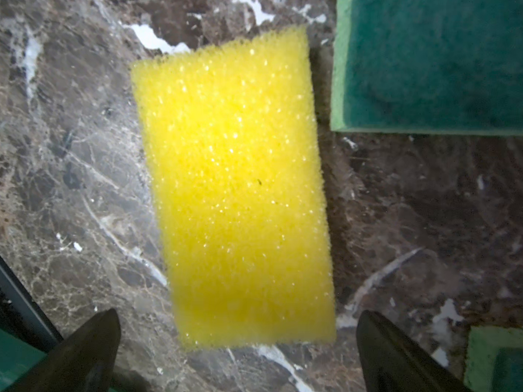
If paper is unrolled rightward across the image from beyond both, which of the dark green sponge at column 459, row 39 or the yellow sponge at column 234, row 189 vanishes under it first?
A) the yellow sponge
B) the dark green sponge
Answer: A) the yellow sponge
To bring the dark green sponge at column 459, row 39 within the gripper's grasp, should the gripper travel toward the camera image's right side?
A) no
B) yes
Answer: B) yes
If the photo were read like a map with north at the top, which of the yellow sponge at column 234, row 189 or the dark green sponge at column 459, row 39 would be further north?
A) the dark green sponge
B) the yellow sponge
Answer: A) the dark green sponge
